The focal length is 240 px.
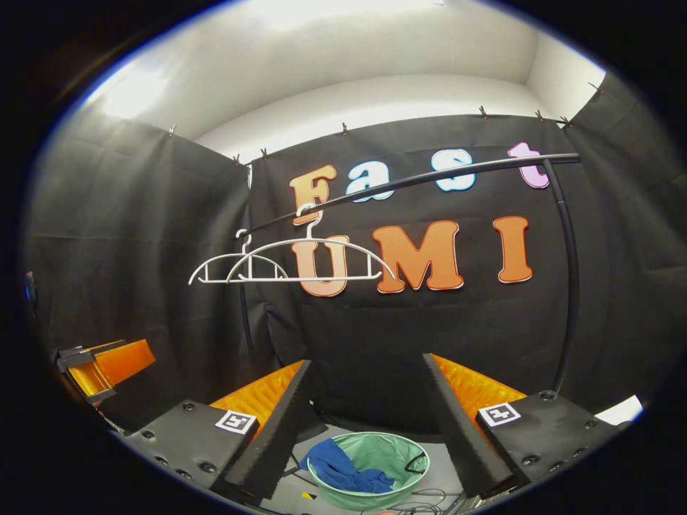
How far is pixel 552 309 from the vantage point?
66.8 centimetres

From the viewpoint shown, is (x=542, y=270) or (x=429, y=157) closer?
(x=542, y=270)

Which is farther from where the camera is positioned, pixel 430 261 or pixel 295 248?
pixel 295 248

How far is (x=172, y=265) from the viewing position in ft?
2.76

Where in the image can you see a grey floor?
(446, 478)

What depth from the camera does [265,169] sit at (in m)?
1.31

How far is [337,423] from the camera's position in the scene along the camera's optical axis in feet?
3.66

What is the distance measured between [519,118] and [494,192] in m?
0.62

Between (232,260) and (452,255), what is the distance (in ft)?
3.50

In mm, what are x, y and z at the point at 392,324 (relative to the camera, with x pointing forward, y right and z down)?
(993, 222, 348)

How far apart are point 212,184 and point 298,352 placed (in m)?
1.21

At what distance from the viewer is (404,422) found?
933 millimetres

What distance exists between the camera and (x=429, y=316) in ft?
3.02

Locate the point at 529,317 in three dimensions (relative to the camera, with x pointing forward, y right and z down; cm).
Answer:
(71.6, 80.2, 29.5)

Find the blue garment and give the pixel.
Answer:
(338, 468)

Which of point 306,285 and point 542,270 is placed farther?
point 306,285

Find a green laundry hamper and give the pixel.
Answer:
(394, 452)

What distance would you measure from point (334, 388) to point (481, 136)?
5.673 feet

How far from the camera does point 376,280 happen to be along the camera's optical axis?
3.403 feet

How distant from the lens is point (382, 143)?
1.02 m
